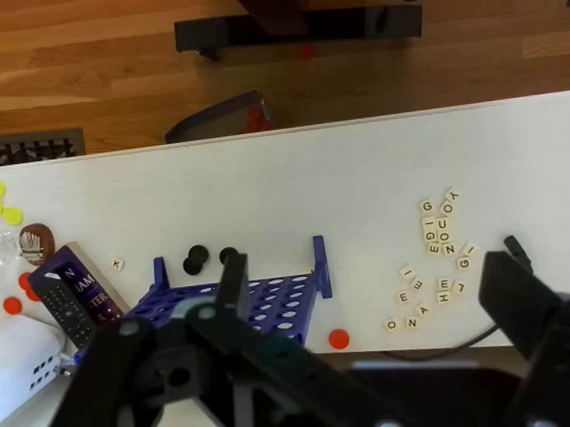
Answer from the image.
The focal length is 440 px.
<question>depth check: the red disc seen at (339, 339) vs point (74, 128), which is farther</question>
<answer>Point (74, 128)</answer>
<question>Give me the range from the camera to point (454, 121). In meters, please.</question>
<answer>0.604 meters</answer>
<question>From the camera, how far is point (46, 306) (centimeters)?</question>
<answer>69.1 centimeters</answer>
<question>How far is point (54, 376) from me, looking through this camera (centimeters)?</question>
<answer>74.9 centimeters</answer>
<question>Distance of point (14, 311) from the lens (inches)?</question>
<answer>30.7 inches</answer>
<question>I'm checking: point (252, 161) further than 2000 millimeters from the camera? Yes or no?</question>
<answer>No</answer>
